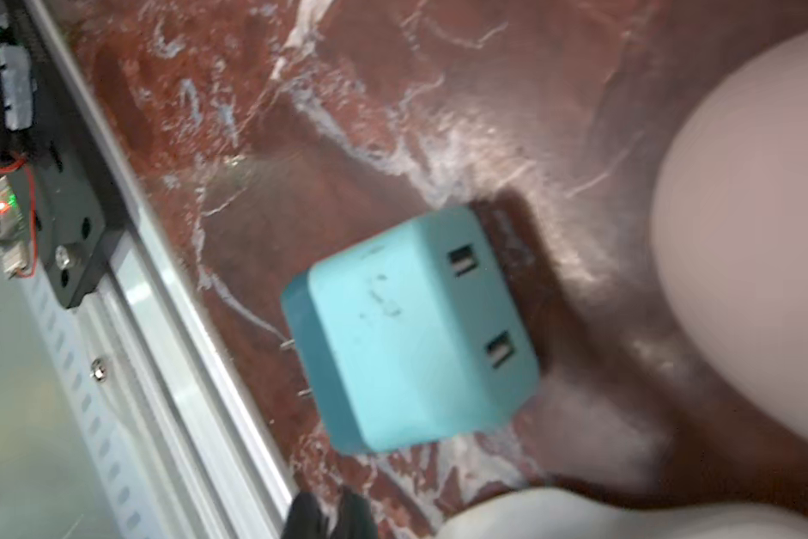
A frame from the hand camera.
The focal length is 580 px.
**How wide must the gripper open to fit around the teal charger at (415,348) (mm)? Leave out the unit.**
49

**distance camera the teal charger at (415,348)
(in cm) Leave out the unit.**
11.5

